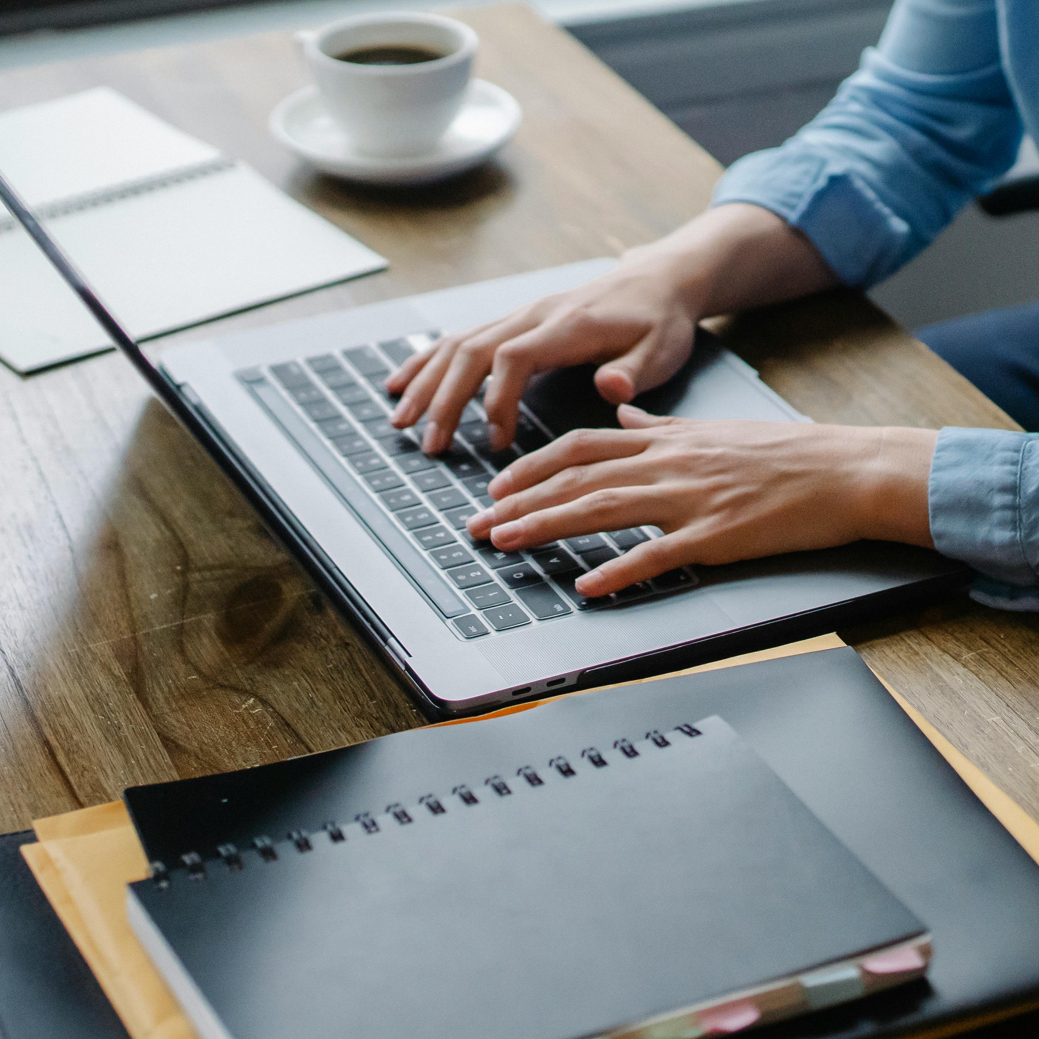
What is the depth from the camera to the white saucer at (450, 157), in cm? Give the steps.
Edges: (272, 134), (521, 121)
Physical span across the view ≈ 17.2 cm
Span in the image = √((521 − 272)² + (134 − 121)²) = 249 px
Focal length ≈ 1840 px
Depth = focal length × physical span ÷ span in the image = 1840 × 17.2 ÷ 249 = 127.1 cm
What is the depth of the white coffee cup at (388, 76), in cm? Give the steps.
Edges: (300, 43), (478, 43)
Physical span across the view ≈ 11.9 cm
Span in the image = 478 − 300 = 178 px
Depth = focal length × physical span ÷ span in the image = 1840 × 11.9 ÷ 178 = 123.0 cm
